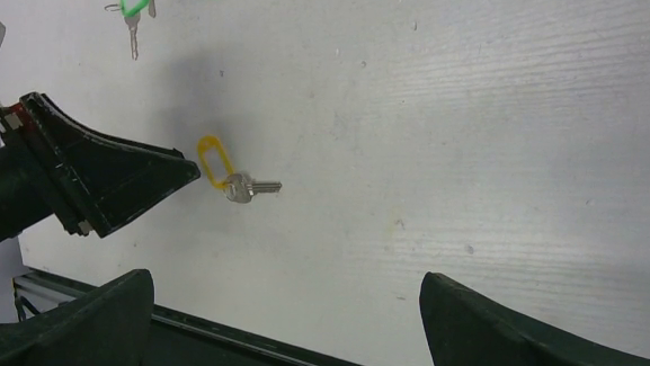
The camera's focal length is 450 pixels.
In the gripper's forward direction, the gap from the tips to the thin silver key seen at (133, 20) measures 13 inches.
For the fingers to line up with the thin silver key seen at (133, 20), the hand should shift 6 inches to the left.
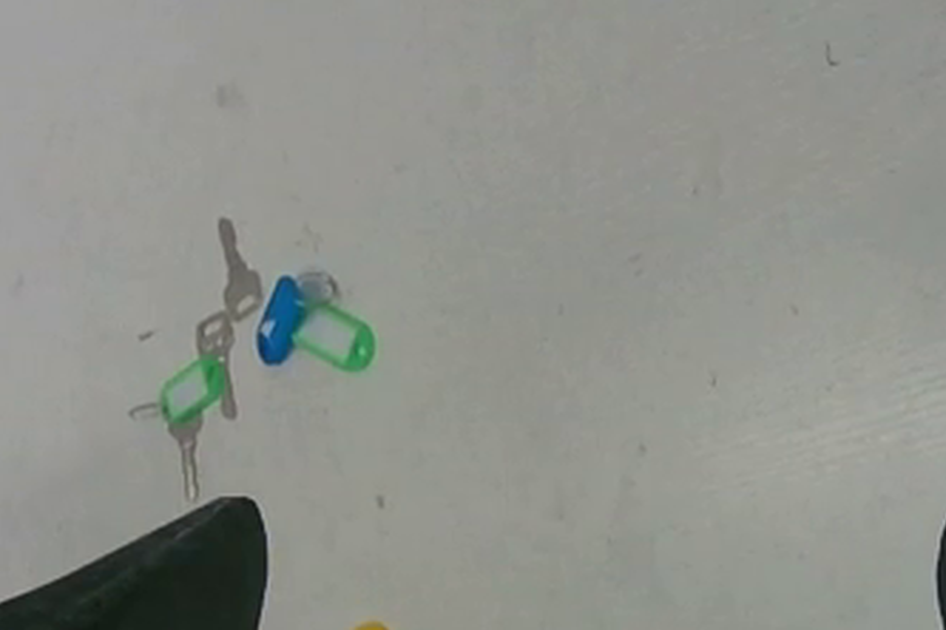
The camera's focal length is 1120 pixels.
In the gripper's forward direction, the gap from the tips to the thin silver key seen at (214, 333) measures 11 inches.
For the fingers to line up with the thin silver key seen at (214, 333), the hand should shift 8 inches to the left.
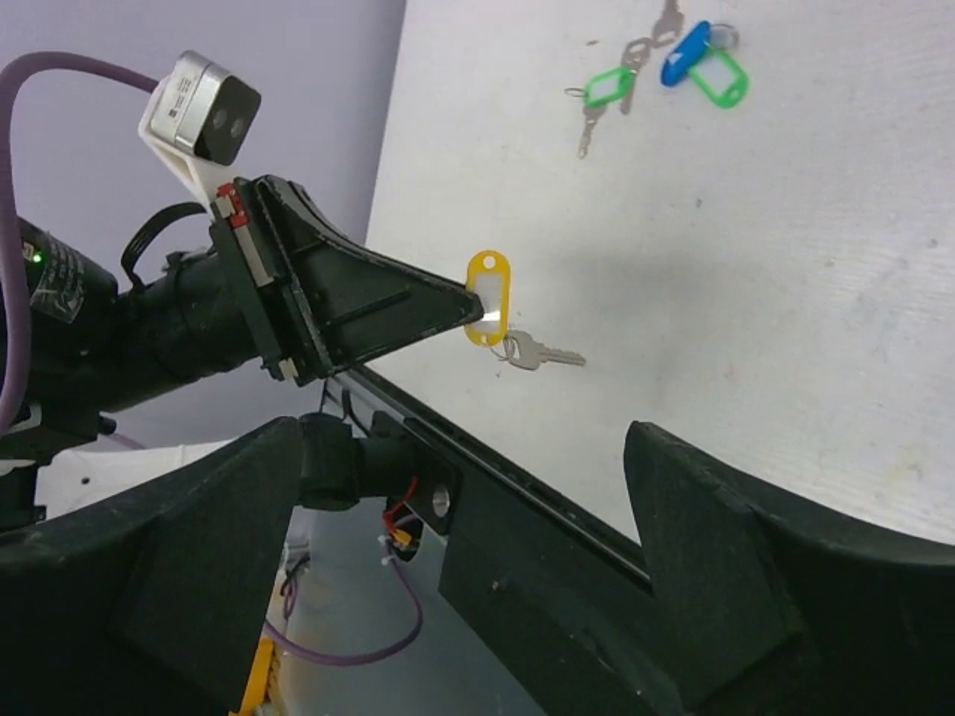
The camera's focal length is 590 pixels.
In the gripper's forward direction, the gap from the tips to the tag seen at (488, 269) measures 5 inches.
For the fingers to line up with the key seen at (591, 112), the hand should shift 4 inches to the right.
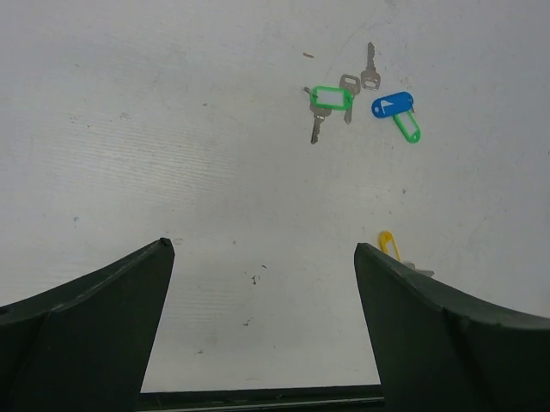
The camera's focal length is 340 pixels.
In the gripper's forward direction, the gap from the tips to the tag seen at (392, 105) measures 10 inches.
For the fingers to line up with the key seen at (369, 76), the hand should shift 4 inches to the right.
